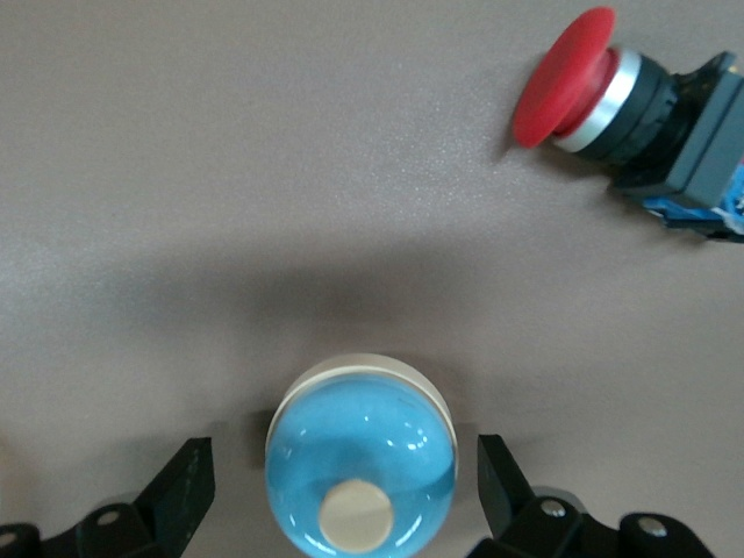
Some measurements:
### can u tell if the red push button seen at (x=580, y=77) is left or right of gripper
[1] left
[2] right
2

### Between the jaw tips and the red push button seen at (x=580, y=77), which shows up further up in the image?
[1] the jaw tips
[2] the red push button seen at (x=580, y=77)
2

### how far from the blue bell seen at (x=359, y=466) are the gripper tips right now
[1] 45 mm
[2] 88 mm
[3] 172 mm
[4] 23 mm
1

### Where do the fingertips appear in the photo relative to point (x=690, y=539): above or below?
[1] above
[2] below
1

